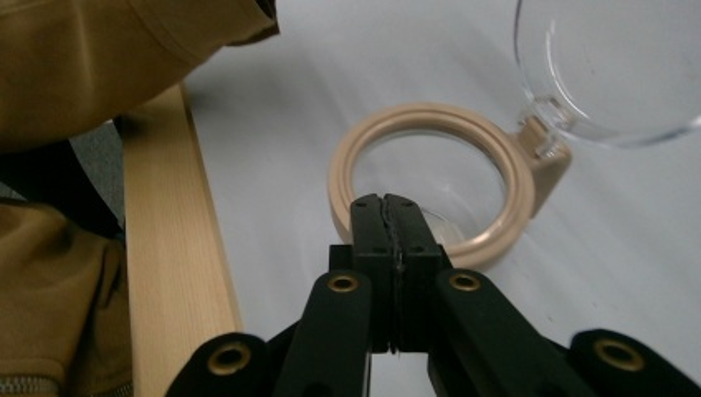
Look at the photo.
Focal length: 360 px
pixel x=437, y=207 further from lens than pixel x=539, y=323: yes
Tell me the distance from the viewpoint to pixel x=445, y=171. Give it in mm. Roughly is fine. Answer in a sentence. In this image, the depth of pixel x=445, y=171 is roughly 250 mm.
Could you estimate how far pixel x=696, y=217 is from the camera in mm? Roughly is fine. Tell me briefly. Looking through the camera, pixel x=696, y=217 is about 221 mm away.
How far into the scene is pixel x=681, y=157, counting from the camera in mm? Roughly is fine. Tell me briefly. The camera is separated from pixel x=681, y=157 by 245 mm.
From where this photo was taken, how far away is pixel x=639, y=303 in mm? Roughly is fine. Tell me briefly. The picture puts pixel x=639, y=303 at a depth of 197 mm.
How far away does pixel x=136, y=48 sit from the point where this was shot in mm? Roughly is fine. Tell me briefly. The distance from the camera to pixel x=136, y=48 is 215 mm.
